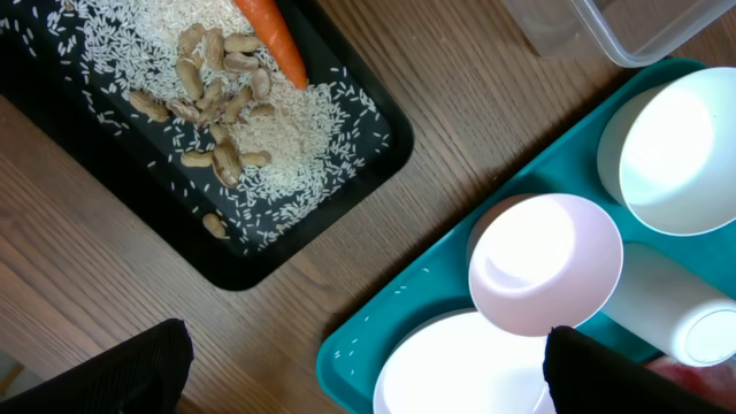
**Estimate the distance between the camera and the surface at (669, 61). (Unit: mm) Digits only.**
279

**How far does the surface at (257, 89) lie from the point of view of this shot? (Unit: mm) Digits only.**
269

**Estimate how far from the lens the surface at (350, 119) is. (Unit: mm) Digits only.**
285

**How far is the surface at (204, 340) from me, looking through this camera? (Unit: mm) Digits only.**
337

